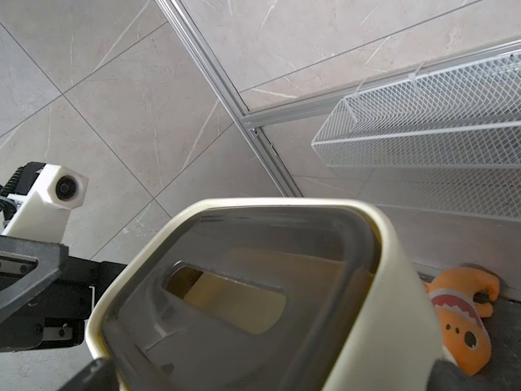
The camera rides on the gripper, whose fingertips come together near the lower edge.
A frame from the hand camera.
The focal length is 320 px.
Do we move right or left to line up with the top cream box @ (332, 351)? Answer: right
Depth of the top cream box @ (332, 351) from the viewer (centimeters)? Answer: 9.6
